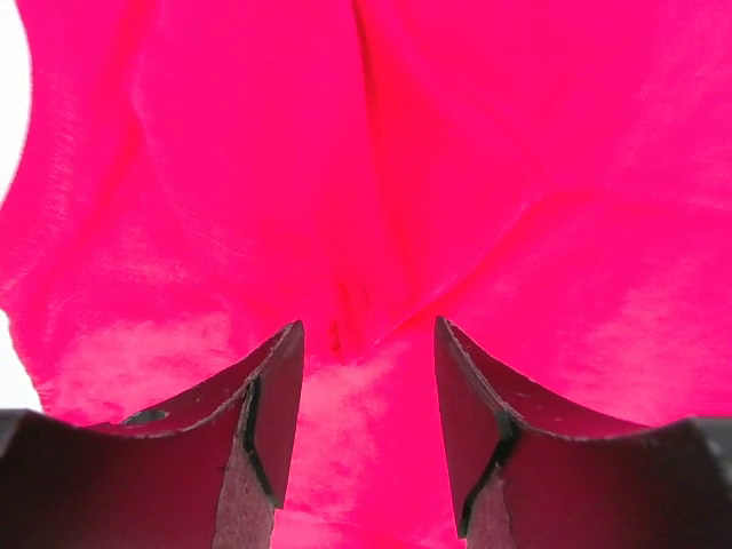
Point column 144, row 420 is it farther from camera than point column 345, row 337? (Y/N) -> N
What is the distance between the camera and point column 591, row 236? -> 7.7 inches
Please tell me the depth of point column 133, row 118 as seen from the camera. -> 7.1 inches
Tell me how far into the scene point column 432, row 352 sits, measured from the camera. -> 8.2 inches
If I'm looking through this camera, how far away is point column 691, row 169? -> 7.2 inches
